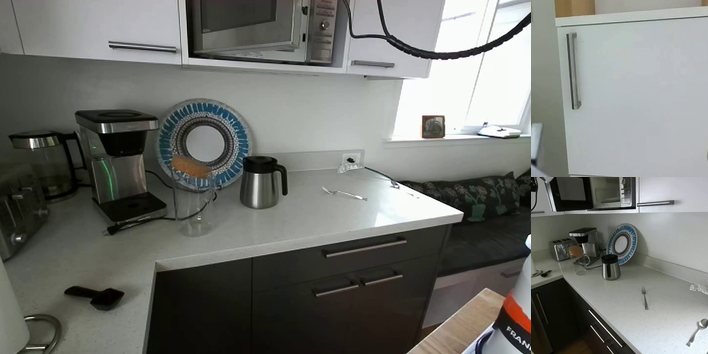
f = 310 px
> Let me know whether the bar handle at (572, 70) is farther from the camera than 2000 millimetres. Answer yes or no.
No
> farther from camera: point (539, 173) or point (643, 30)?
Point (643, 30)
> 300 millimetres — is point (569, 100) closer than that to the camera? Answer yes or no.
No
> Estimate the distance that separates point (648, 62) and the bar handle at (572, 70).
161 millimetres
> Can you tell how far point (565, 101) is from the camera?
713 millimetres
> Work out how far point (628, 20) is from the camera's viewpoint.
649 millimetres
